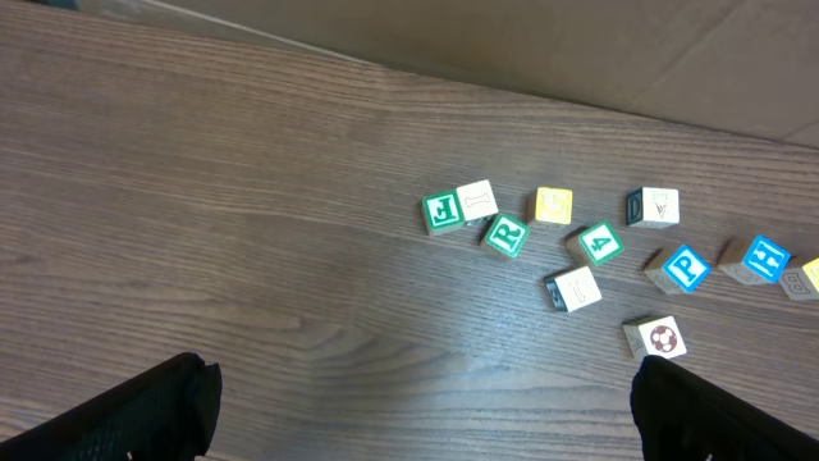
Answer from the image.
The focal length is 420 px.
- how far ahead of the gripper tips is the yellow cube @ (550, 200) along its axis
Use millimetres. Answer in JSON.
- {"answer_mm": 261}
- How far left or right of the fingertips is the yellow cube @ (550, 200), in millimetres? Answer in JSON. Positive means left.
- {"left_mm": -120}
